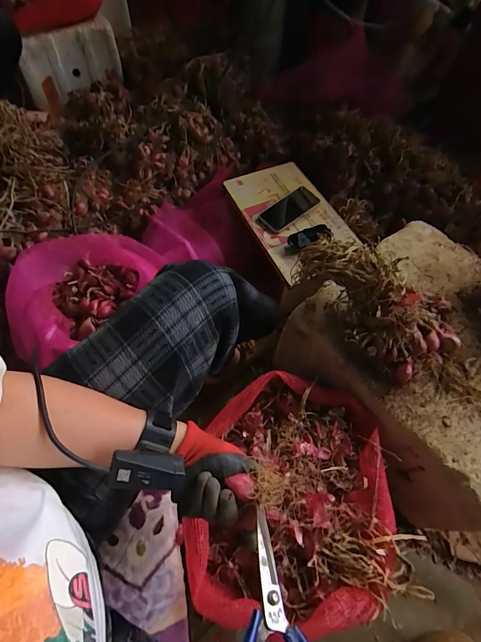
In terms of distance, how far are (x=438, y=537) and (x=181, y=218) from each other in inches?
38.75

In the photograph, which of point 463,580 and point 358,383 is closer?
point 358,383

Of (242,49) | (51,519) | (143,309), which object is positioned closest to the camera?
(51,519)

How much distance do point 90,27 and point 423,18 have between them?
47.82 inches

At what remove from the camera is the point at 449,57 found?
1332 mm

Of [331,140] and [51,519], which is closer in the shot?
[51,519]

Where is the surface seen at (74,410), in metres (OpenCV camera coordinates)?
(-0.161, 0.087, 0.326)

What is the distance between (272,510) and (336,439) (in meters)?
0.154

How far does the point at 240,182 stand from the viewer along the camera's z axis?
0.945 metres

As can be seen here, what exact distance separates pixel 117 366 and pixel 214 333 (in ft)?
0.396

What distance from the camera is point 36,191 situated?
0.820 m

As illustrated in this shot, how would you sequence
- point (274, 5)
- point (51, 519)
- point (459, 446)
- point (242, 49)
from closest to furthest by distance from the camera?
point (51, 519), point (459, 446), point (274, 5), point (242, 49)

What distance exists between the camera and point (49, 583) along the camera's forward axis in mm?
252

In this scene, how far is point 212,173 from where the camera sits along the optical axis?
1.012 meters

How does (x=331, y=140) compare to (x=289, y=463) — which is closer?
(x=289, y=463)

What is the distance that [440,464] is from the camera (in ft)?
1.661

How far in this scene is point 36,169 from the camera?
2.786ft

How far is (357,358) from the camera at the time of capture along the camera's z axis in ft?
1.809

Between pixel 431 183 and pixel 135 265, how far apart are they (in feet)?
2.787

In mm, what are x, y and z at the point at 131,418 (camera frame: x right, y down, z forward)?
(-117, 104, 359)

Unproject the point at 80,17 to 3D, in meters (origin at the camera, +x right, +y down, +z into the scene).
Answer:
(-0.551, -1.046, 1.160)

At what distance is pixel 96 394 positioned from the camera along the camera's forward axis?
36.2 centimetres

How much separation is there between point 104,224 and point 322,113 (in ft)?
2.824
